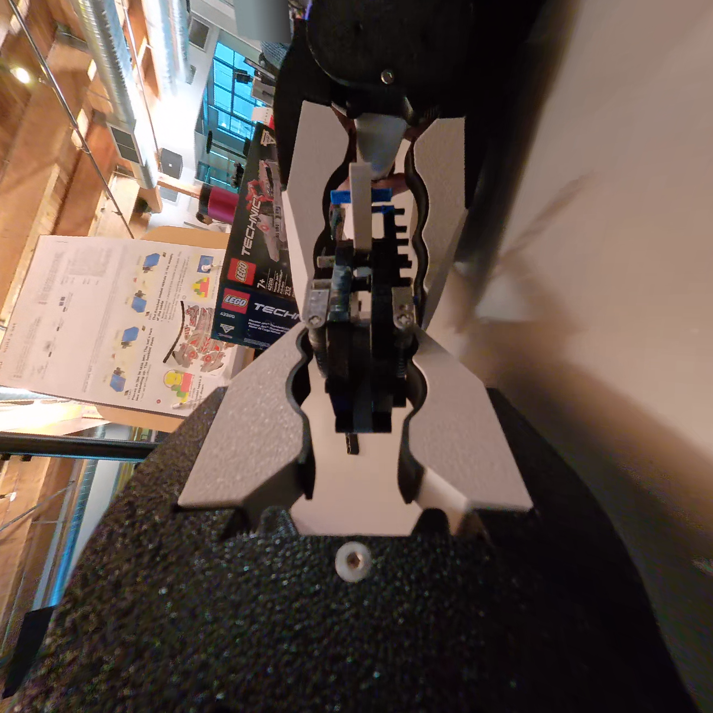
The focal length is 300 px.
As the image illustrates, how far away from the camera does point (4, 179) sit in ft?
10.881

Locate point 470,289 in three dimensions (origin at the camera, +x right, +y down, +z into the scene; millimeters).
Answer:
(63, -37, 166)

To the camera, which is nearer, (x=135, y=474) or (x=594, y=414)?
(x=135, y=474)

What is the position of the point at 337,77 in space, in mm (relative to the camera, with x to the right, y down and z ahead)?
(-8, -125, 133)

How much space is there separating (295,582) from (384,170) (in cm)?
19.7

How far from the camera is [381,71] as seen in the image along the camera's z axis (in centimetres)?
13.3

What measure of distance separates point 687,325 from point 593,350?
24 mm

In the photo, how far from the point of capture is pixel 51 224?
4.292m

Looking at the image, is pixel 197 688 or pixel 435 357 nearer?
pixel 197 688

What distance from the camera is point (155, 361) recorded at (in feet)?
1.575

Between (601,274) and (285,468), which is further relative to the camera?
(601,274)

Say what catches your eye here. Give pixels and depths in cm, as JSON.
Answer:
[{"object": "printed instruction sheet", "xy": [104, 320], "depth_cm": 50.0}, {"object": "white table", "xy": [617, 193], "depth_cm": 10.7}, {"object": "black lego model", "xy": [358, 347], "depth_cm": 10.9}, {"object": "lego box", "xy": [256, 277], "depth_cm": 38.1}]

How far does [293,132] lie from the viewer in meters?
0.141

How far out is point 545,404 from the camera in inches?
4.57

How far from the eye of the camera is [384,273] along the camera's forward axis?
117 millimetres

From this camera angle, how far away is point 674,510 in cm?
7.9

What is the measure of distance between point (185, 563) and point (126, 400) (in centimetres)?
53.7

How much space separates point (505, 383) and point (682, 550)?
71 millimetres
